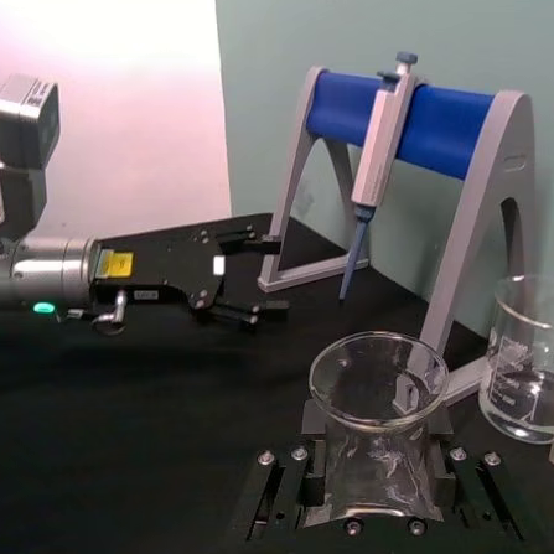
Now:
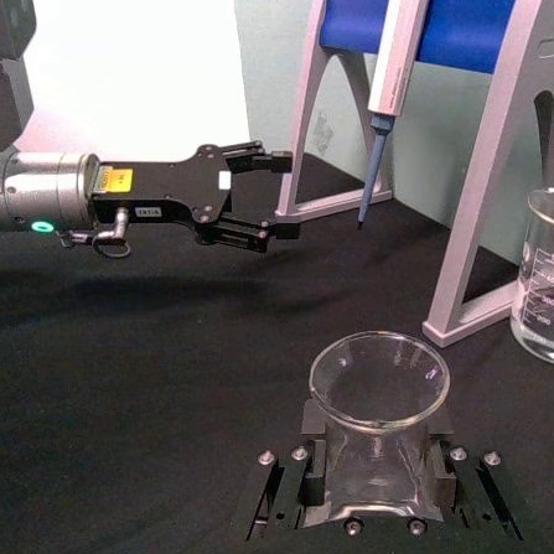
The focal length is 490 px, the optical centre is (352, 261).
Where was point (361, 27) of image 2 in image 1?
[345, 121]
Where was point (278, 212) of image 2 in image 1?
[261, 280]
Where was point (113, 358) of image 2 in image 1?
[102, 431]
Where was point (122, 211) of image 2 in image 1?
[121, 294]
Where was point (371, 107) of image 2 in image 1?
[354, 196]
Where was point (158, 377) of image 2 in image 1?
[146, 451]
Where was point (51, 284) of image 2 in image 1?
[38, 351]
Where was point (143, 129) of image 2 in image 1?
[127, 184]
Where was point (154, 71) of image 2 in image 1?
[141, 130]
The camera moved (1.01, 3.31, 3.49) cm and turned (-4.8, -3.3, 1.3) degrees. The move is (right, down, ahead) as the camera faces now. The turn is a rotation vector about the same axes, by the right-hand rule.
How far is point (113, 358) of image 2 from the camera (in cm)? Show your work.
Same point in image 1: (102, 431)
Lens distortion: small
Without the rotation = (102, 431) rotated by (4.8, 3.3, -1.3) degrees = (145, 387)
Disparity in x = 145 - 113 = 32 px
Pixels from centre = 145 - 352 = -207 px
Depth = (focal length · move right - pixels from centre · move ahead) / disparity = (490 · 1.01 - (-207) · 3.49) / 32 = (494.9 - (-722.43)) / 32 = 1217.33 / 32 = 38.0 cm
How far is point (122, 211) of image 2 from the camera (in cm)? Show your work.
Same point in image 1: (121, 294)
Lens distortion: small
Without the rotation = (121, 294) rotated by (4.8, 3.3, -1.3) degrees = (155, 257)
Disparity in y = 257 - 211 = 46 px
Pixels from centre = 257 - 261 = -4 px
Depth = (focal length · move down - pixels from centre · move ahead) / disparity = (490 · 3.31 - (-4) · 3.49) / 46 = (1621.9 - (-13.96)) / 46 = 1635.86 / 46 = 35.6 cm
